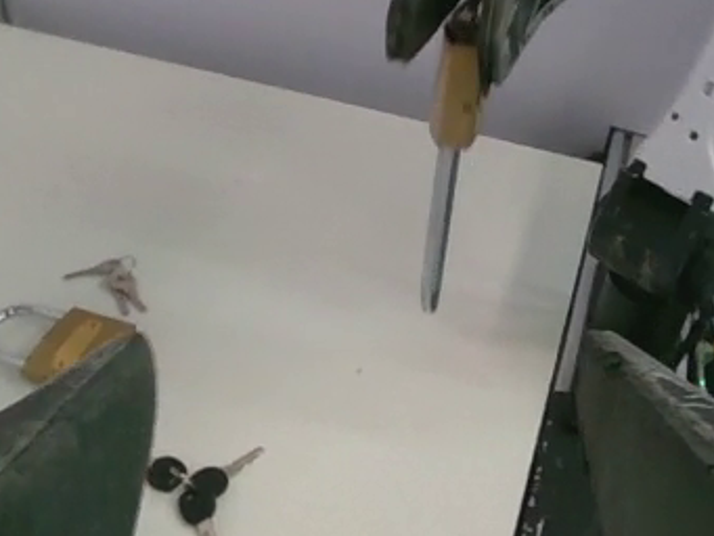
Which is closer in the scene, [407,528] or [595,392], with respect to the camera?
[595,392]

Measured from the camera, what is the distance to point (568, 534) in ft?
1.78

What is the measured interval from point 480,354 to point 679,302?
151mm

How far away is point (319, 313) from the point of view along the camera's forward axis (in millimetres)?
680

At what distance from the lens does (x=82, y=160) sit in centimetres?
81.5

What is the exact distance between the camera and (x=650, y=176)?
55.9 centimetres

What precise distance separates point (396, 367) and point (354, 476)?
0.10 metres

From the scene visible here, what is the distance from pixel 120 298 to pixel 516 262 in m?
0.32

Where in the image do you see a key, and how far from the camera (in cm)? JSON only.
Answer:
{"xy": [208, 482], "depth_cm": 55.2}

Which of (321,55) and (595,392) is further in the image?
(321,55)

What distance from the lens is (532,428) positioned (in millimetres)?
608

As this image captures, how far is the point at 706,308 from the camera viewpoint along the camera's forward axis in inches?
23.23

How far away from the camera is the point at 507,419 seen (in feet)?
2.01

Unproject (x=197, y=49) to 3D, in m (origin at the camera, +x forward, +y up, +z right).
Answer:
(1.008, 0.246, -0.179)

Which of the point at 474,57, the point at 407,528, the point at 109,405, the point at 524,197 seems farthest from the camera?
the point at 524,197

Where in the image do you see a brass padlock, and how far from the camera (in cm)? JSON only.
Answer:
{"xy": [57, 344], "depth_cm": 64.0}

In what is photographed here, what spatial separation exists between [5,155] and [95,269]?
0.19 m

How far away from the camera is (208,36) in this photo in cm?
99.4

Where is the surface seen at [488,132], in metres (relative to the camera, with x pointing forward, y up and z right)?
(0.953, 0.144, 0.140)
